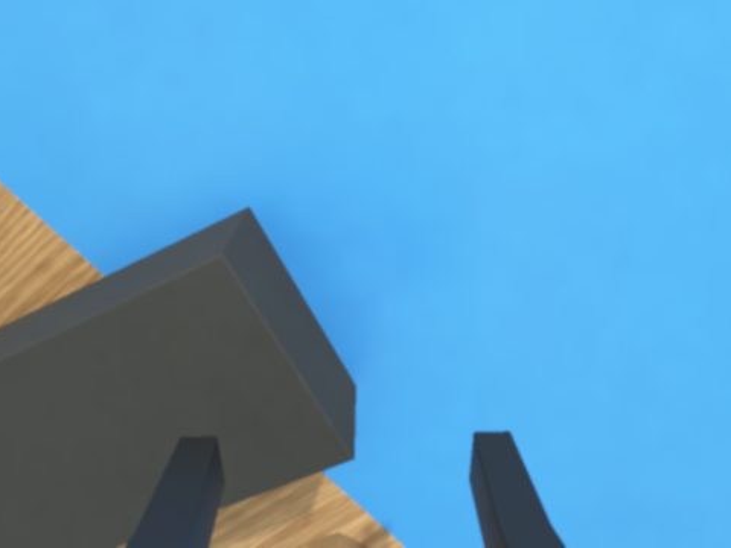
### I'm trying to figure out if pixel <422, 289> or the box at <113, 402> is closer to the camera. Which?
The box at <113, 402> is in front.

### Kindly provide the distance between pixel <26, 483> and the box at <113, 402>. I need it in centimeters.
Looks like 4.7 cm.

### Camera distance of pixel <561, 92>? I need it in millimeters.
170 mm, roughly.

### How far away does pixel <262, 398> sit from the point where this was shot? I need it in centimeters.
Close to 16.8 cm.

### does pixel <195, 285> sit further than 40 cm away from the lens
no

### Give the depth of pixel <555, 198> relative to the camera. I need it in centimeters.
I'd say 18.4 cm.

